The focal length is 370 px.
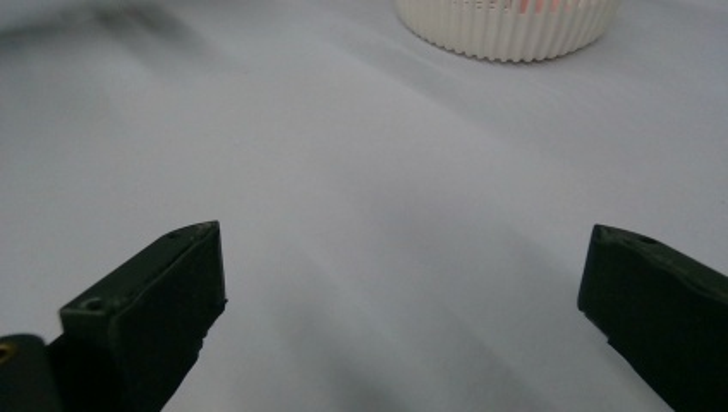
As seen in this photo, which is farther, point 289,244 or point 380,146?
point 380,146

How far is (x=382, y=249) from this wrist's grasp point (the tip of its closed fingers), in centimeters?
4.2

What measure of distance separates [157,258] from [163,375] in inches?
0.80

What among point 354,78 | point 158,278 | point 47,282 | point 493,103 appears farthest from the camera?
point 354,78

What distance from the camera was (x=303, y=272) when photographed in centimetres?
15.0

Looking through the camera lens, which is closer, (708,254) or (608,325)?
(608,325)

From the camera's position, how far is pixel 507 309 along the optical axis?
132 mm

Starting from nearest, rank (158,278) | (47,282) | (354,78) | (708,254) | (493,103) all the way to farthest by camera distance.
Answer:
(158,278), (708,254), (47,282), (493,103), (354,78)

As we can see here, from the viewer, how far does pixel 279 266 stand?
15.2 cm

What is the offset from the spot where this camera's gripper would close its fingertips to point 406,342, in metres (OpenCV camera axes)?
(0.006, 0.041, 0.016)

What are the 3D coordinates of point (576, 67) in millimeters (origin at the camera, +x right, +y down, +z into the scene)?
(126, -82, 220)

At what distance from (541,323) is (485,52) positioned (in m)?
0.17

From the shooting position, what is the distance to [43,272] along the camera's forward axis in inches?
6.37

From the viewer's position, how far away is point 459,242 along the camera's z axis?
0.496 ft

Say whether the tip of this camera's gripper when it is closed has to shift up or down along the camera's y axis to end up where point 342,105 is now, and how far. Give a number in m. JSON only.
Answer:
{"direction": "up", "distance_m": 0.065}

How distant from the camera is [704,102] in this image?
190 mm

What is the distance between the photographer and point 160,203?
181 mm

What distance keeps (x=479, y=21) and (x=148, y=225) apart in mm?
205

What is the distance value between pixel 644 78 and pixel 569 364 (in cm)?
17.7

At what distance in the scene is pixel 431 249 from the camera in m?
0.15

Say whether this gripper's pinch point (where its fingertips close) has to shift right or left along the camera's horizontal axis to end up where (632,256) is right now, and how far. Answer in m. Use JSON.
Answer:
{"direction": "right", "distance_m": 0.043}

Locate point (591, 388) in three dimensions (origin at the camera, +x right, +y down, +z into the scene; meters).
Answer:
(0.070, 0.056, 0.113)

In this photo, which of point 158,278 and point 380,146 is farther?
point 380,146

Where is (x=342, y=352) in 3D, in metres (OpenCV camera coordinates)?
(-0.007, 0.051, 0.128)

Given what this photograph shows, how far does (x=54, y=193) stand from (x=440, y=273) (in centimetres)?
20.0

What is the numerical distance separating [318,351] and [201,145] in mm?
137

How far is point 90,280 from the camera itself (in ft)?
0.51
